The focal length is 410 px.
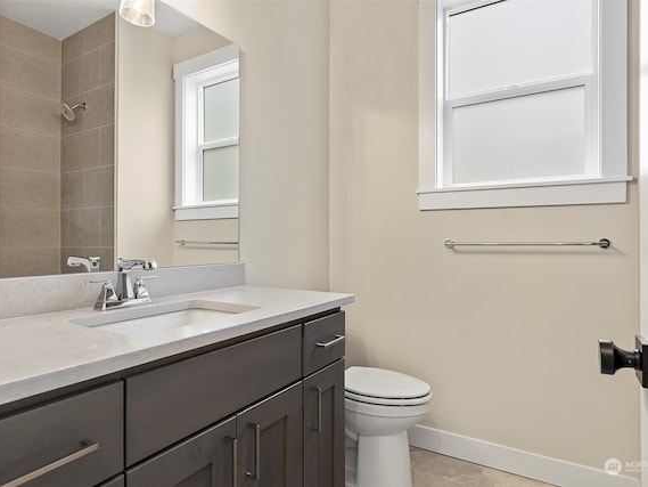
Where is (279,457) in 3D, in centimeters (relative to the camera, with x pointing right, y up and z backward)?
(-13, -61, -118)

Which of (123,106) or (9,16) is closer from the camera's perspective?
(9,16)

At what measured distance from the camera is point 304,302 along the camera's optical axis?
54.9 inches

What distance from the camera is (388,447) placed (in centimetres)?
172

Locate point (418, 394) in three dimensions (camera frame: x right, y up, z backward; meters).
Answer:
(0.39, -0.62, -1.69)

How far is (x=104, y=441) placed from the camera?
0.73 m

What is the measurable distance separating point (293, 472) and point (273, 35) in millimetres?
1985

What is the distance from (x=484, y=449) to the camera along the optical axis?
78.0 inches

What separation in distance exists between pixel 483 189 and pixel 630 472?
1.33 meters

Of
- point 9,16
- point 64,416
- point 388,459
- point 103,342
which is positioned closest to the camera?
point 64,416

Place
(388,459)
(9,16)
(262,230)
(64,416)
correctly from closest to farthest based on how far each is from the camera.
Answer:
(64,416), (9,16), (388,459), (262,230)

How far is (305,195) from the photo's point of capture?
234 cm

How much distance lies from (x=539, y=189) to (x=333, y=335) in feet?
3.78

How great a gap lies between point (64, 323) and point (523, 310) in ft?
5.90

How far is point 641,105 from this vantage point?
0.61 meters

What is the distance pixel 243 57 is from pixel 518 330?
1.82m

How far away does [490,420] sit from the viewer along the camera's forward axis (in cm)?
198

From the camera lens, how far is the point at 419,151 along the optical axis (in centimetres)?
213

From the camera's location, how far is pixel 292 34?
88.7 inches

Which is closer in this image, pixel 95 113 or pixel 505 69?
pixel 95 113

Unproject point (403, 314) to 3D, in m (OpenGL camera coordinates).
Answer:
(0.42, -0.38, -2.19)

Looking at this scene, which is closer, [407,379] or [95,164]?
[95,164]

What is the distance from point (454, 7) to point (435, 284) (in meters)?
1.41
